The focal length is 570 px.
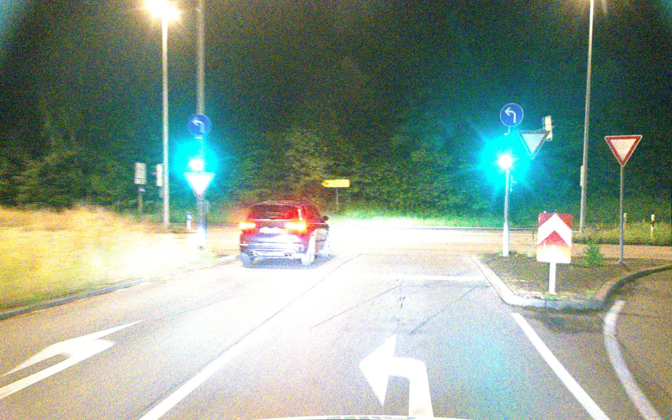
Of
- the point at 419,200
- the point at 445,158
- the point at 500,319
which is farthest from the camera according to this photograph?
the point at 419,200

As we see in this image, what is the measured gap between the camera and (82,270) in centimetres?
879

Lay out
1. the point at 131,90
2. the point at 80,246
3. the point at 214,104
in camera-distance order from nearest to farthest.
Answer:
the point at 80,246
the point at 214,104
the point at 131,90

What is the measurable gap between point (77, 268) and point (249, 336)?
3.84m

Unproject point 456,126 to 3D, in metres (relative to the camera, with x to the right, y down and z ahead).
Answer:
(8.68, -5.77, 42.69)

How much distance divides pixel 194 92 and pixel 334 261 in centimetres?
3796

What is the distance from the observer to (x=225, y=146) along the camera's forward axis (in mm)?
44781

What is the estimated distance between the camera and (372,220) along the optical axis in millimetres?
39484

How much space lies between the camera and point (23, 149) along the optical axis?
47.5 m

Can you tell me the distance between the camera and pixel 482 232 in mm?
31949

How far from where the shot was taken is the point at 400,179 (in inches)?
1657

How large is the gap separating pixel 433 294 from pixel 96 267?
5653 mm

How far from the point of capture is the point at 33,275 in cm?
804

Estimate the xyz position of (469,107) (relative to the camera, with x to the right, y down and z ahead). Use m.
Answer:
(10.03, -7.40, 44.18)

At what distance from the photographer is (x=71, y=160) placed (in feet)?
151

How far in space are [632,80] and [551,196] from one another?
976 centimetres

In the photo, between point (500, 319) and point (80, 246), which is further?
point (80, 246)

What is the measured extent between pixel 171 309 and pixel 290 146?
119 feet

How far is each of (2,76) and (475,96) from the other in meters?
47.9

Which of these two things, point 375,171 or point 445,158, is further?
point 375,171

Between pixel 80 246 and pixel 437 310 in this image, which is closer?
pixel 437 310

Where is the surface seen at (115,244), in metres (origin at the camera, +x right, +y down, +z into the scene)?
(-3.93, 0.63, 9.83)

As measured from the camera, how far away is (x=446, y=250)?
19741mm
